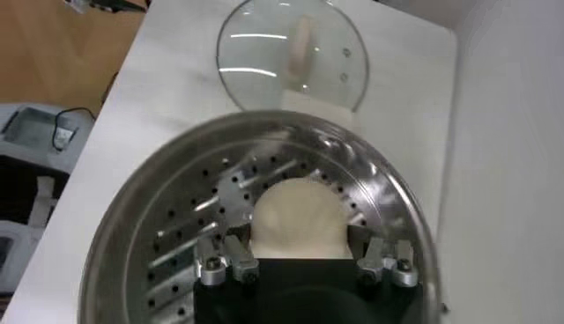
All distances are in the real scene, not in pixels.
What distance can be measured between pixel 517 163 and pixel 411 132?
0.592ft

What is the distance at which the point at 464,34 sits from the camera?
61.4cm

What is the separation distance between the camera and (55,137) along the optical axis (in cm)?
95.9

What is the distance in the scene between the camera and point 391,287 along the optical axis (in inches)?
5.69

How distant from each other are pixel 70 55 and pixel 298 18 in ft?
3.780

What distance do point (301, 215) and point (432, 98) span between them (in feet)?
1.571

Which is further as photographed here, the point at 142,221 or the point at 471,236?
the point at 471,236

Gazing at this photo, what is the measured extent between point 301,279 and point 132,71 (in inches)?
18.95

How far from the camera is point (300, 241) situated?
0.703 feet

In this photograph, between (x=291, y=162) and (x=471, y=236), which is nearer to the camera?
(x=291, y=162)

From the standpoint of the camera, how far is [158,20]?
0.514 meters

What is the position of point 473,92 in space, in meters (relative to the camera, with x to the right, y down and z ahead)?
(0.353, -0.132, 0.535)

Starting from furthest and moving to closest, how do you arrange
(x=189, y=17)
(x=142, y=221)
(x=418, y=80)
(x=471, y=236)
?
1. (x=418, y=80)
2. (x=189, y=17)
3. (x=471, y=236)
4. (x=142, y=221)

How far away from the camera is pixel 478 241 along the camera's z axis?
1.380 feet

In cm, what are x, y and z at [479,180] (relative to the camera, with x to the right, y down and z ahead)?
(31.0, 2.7, 45.6)

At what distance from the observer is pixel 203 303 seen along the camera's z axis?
5.08 inches

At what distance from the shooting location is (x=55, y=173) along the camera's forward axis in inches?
34.37
